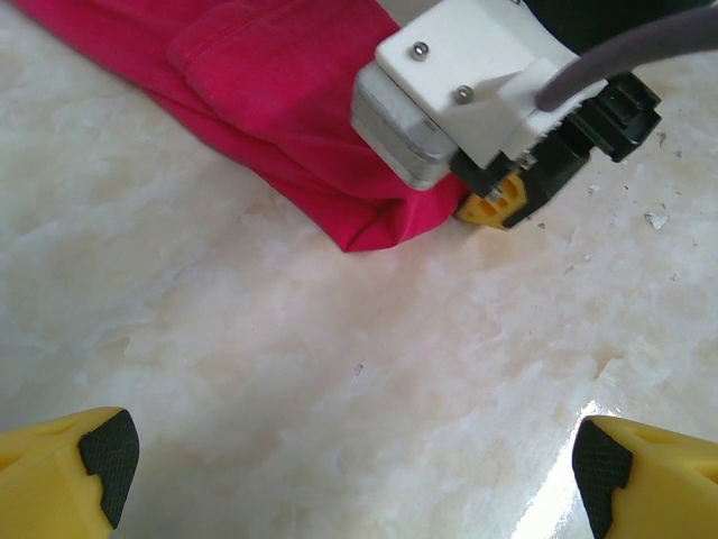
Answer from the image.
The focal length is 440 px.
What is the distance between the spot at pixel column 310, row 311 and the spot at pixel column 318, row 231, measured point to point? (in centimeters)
4.6 cm
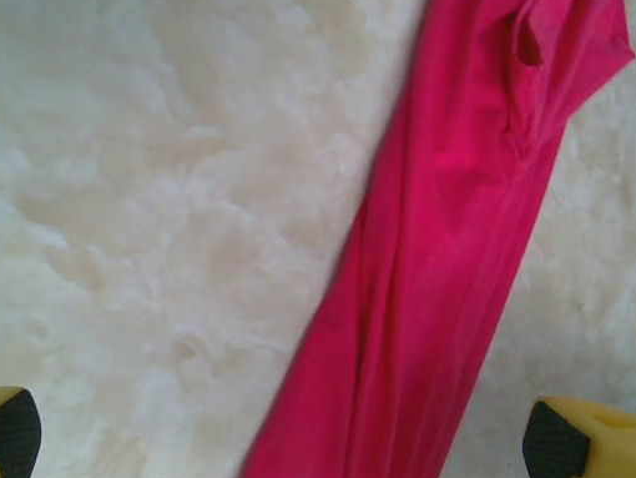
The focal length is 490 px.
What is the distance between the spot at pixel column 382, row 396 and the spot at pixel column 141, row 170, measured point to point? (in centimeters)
18.4 cm
